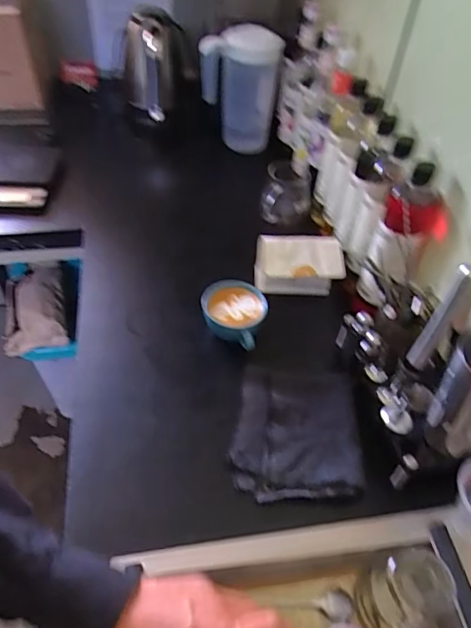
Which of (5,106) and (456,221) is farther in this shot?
(5,106)

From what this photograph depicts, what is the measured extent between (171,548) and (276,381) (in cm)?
26.4

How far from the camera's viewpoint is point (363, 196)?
0.76m

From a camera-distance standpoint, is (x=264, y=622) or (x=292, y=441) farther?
(x=292, y=441)

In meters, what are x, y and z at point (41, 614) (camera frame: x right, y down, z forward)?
(-0.145, 0.224, 0.357)

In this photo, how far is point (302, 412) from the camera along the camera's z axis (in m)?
0.67

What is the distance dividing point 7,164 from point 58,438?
3.139ft

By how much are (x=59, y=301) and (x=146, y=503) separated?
83.8 centimetres

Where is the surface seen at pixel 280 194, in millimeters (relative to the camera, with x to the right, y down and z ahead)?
(87, -234, 933)

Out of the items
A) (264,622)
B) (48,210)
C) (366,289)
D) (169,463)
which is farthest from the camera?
(48,210)

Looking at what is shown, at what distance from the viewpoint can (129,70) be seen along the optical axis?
1252mm

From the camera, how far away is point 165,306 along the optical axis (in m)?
0.82

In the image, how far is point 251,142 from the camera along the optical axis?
3.767 ft

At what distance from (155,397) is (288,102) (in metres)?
0.78

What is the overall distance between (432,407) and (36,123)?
108.9 cm

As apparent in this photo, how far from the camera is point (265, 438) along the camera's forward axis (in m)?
0.65

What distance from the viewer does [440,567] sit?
1.640 feet

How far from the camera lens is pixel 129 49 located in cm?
117.7

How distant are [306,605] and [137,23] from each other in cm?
113.5

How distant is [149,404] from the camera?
2.223 feet

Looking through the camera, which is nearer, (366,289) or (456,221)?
(456,221)

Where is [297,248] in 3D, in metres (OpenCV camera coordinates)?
(0.103, -0.108, 0.790)

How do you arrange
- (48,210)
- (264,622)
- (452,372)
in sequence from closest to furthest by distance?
(264,622) → (452,372) → (48,210)
